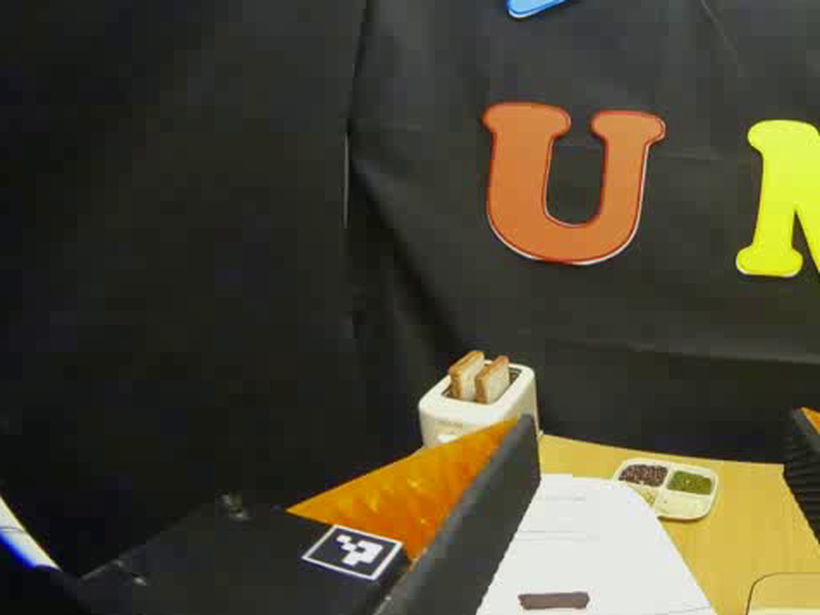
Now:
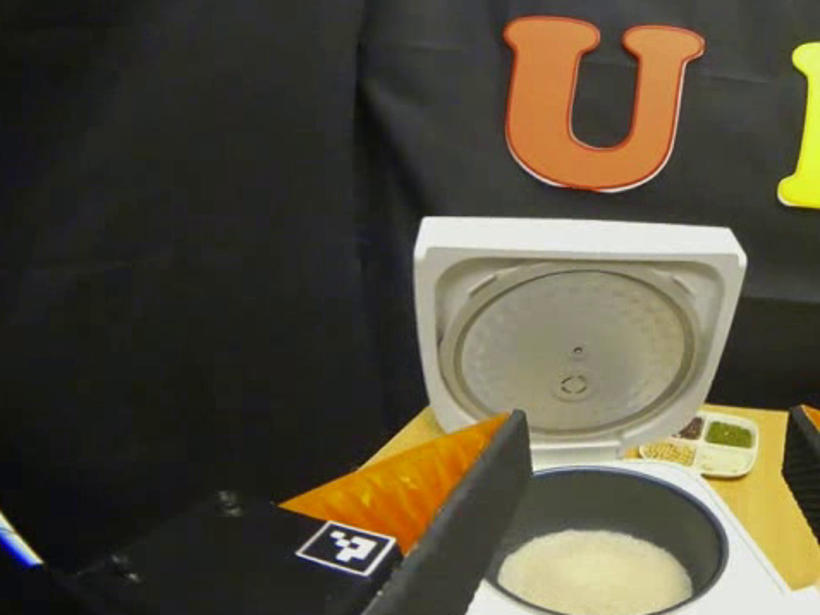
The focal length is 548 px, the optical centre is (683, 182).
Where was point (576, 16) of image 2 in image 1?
[549, 102]
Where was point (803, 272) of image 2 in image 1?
[763, 334]
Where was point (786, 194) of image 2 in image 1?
[744, 264]
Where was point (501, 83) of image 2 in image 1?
[482, 165]
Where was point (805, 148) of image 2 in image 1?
[761, 221]
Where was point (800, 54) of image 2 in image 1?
[755, 132]
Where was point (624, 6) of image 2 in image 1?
[592, 91]
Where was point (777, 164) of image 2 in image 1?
[736, 236]
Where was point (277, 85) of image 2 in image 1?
[276, 163]
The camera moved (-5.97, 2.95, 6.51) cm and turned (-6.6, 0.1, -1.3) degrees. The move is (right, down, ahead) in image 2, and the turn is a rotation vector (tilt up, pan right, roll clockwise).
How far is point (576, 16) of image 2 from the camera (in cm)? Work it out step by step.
Match in image 1: (549, 102)
Lens distortion: too large to triangulate
Depth ≈ 79.6 cm
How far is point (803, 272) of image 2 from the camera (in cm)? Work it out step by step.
Match in image 1: (763, 334)
Lens distortion: too large to triangulate
Depth ≈ 82.8 cm
